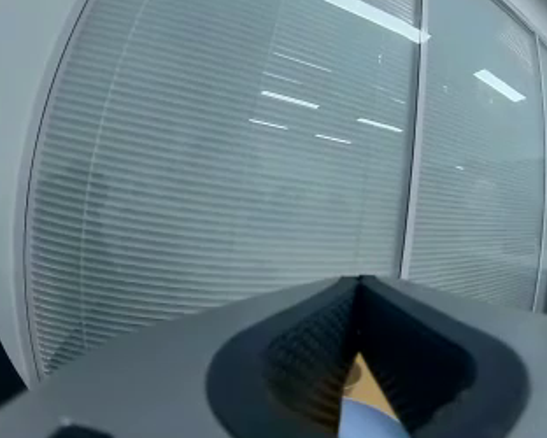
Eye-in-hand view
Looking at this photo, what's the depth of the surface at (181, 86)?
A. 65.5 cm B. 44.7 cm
A
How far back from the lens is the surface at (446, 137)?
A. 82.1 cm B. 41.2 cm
A
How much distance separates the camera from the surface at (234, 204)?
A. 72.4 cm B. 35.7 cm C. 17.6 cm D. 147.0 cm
A
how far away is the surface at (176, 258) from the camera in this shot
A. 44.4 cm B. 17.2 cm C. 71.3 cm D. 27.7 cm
C
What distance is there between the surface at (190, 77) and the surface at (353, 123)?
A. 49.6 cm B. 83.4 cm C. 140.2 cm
A
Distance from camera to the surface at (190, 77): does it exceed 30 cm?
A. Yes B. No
A
